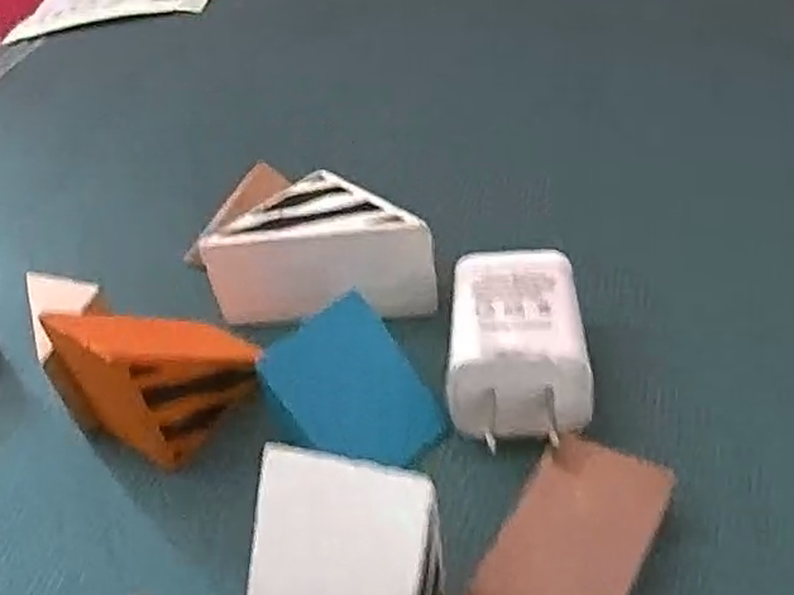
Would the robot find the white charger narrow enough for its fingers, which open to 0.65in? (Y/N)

N

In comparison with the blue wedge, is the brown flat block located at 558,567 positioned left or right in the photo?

right

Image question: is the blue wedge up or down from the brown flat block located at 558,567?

up

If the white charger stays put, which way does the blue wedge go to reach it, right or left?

right

